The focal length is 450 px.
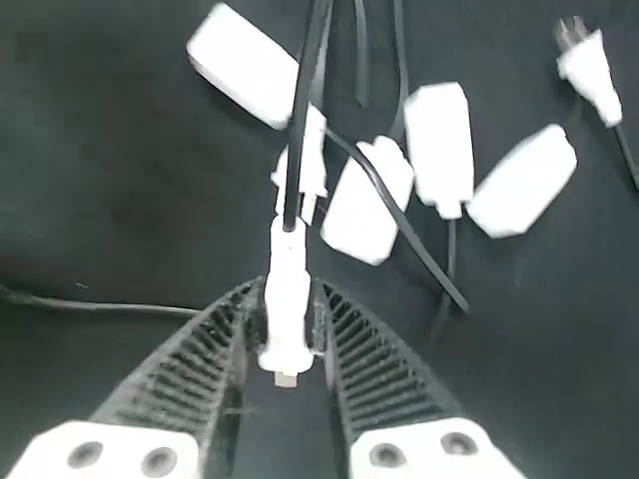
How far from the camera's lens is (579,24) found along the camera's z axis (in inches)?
9.70

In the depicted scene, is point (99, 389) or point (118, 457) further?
point (99, 389)

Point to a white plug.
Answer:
[290,249]

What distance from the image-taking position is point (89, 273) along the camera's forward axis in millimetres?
222

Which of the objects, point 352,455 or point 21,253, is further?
point 21,253

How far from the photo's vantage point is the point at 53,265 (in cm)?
22.1

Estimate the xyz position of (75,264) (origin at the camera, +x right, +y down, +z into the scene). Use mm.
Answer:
(-116, 16, 222)

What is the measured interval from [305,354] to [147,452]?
0.063 meters

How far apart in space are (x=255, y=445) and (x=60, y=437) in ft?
0.529

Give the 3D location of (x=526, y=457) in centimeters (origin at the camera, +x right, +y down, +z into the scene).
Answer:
(10.6, 11.2, 22.7)

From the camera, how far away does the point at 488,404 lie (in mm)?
228

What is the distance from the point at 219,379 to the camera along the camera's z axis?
0.092 meters

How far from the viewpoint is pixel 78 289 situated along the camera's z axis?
0.724 ft

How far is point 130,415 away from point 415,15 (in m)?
0.235

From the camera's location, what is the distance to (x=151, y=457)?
72mm

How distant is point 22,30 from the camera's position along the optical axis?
22.8cm

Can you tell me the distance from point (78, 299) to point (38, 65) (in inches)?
4.69

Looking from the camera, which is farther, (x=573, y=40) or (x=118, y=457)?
(x=573, y=40)
